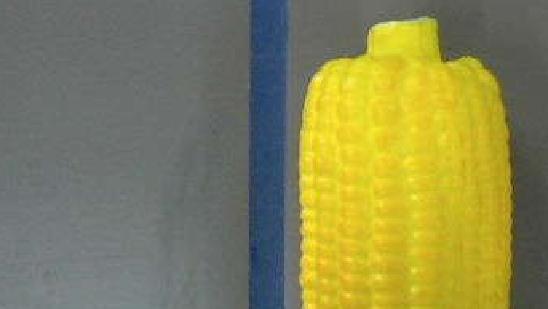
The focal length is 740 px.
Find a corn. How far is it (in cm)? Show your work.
Position in the image: (405, 160)
Edges: (302, 295), (508, 295)
Apparent size = 508 - 302 = 206 px
True size ≈ 4.9 cm
Depth = focal length * true size / apparent size = 740 * 4.9 / 206 = 17.6 cm
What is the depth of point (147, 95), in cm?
20.6
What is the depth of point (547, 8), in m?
0.203
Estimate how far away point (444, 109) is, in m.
0.164
